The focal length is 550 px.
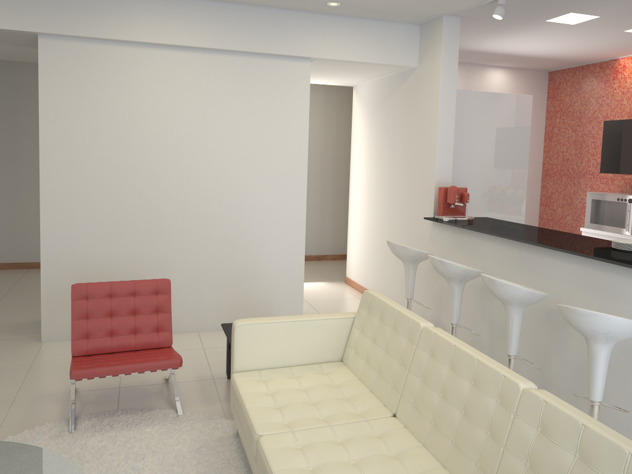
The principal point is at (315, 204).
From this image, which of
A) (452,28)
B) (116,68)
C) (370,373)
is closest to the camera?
(370,373)

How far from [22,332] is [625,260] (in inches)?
203

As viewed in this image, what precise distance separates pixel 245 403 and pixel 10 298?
4.75 m

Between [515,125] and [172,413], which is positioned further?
[515,125]

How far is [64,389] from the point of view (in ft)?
13.3

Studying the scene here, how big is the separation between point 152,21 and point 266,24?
105 centimetres

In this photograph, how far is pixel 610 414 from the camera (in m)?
3.42

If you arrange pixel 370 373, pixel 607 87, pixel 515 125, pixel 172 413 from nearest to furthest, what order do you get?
1. pixel 370 373
2. pixel 172 413
3. pixel 515 125
4. pixel 607 87

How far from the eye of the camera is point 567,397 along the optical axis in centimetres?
376

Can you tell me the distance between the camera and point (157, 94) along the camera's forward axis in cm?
511

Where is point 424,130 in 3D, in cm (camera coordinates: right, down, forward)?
(113, -77, 566)

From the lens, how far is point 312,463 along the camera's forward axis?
2.41 m

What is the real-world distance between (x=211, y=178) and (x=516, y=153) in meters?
3.27

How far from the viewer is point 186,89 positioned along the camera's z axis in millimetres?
5183

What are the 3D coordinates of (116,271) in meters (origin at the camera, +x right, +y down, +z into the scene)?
(-1.87, 0.63, 5.14)

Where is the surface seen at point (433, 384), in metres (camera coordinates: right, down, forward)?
(0.56, 0.86, 2.61)

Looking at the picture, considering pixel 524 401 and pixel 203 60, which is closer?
pixel 524 401

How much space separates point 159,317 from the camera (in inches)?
161

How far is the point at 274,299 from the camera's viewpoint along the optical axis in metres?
5.64

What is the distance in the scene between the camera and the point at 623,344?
3.33 metres

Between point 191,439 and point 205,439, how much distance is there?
9cm

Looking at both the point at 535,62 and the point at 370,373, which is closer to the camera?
the point at 370,373

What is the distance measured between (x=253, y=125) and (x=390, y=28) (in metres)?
1.75
